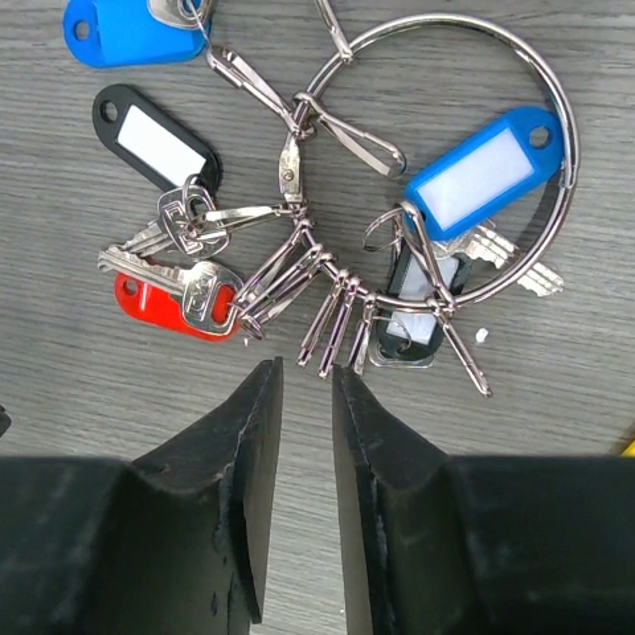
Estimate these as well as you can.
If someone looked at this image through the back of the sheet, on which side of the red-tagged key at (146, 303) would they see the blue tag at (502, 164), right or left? left
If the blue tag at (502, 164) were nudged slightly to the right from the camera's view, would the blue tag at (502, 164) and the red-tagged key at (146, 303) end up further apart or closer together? further apart
